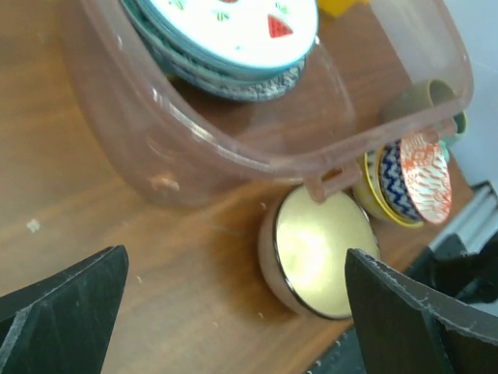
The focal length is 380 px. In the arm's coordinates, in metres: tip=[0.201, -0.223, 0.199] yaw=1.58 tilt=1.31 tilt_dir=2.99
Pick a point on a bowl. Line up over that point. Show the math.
Bowl: at (305, 240)
Going straight down, the gripper lands at: (124, 310)
Offset right in the picture ≈ 0.174 m
Offset up in the picture ≈ 0.081 m
Picture right, in the arm's axes = (cos(yaw), sin(yaw)) = (cos(1.58), sin(1.58)) = (-0.009, 1.000)
Picture up, in the arm's axes = (-sin(yaw), cos(yaw)) = (-1.000, -0.009)
Move = offset right × picture right + offset up × picture up = 0.174 × (-0.009, 1.000) + 0.081 × (-1.000, -0.009) = (-0.083, 0.173) m
Target = tip + move = (0.201, -0.223) + (-0.083, 0.173) = (0.118, -0.050) m
Length of the move = √((-0.083)² + 0.173²) = 0.192 m
Lined up before the move (within 0.02 m)? 0.192 ≥ 0.02, so no
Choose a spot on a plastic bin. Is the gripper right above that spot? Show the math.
Plastic bin: at (183, 144)
Going straight down, the gripper lands at: (124, 310)
Offset right in the picture ≈ -0.013 m (measured parallel to the ground, though from here the point appears right of the landing spot)
Offset up in the picture ≈ 0.064 m
Picture right, in the arm's axes = (cos(yaw), sin(yaw)) = (cos(1.58), sin(1.58)) = (-0.009, 1.000)
Picture up, in the arm's axes = (-sin(yaw), cos(yaw)) = (-1.000, -0.009)
Move = offset right × picture right + offset up × picture up = -0.013 × (-0.009, 1.000) + 0.064 × (-1.000, -0.009) = (-0.064, -0.014) m
Target = tip + move = (0.201, -0.223) + (-0.064, -0.014) = (0.137, -0.237) m
Length of the move = √((-0.064)² + (-0.014)²) = 0.066 m
Lined up (within 0.02 m)? 0.066 ≥ 0.02, so no
